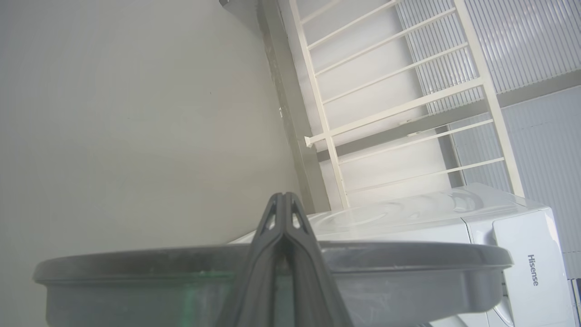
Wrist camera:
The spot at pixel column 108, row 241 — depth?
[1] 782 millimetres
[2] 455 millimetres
[2]
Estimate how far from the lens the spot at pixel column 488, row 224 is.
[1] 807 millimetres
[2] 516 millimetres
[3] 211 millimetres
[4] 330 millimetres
[4]
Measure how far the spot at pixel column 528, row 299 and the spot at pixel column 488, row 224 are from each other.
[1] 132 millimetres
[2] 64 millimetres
[1]
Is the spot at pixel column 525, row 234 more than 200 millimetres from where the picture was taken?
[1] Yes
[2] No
[1]
